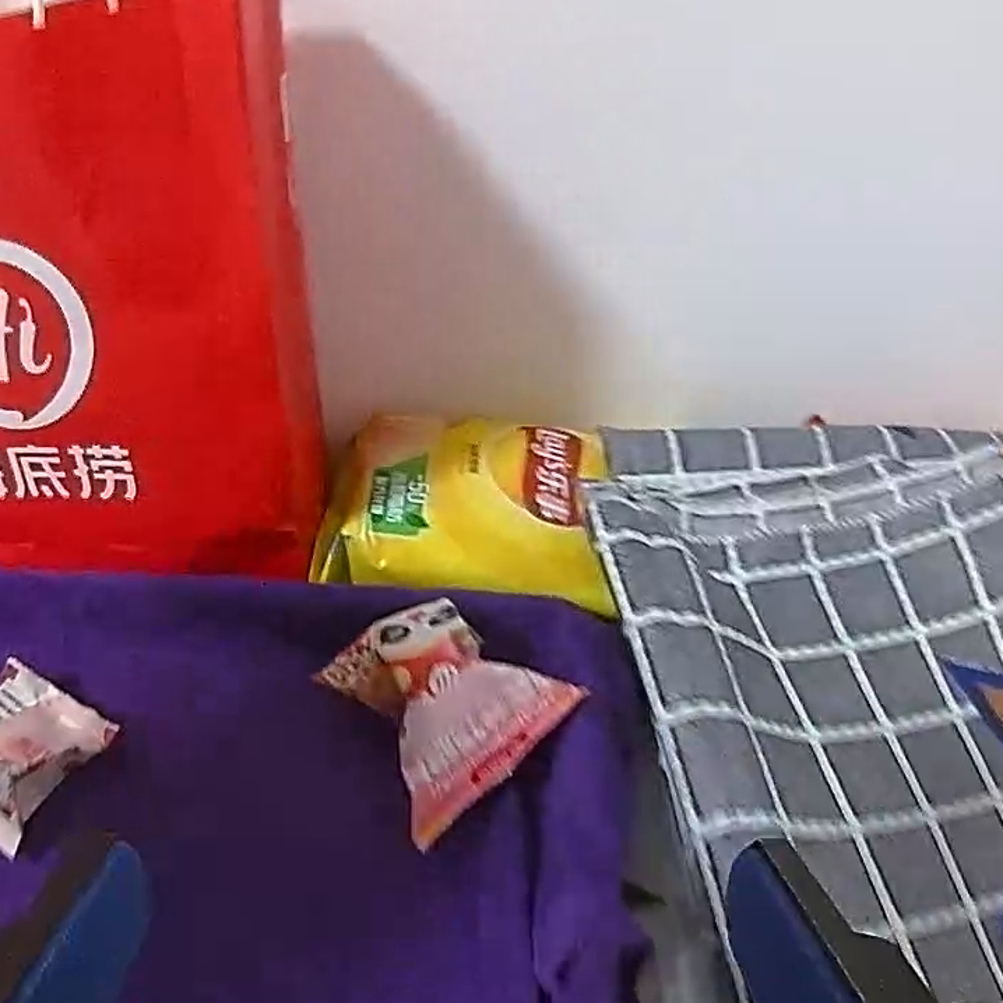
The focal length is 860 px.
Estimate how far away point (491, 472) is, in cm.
39.9
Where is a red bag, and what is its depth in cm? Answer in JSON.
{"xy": [25, 242], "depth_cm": 25.9}
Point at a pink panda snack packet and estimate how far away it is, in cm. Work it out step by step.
Location: (475, 714)
Edge pixels: (374, 623), (509, 777)
Size in pixels = √((509 - 374)² + (777 - 623)²) = 205 px
Real size ≈ 7.5 cm
Depth = focal length × real size / size in pixels = 860 × 7.5 / 205 = 31.5 cm
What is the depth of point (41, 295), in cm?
27.5
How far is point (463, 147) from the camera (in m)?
0.348
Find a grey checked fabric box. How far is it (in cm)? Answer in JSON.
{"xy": [802, 581], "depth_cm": 36.3}
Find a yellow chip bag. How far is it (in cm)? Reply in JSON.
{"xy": [475, 506], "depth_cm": 38.6}
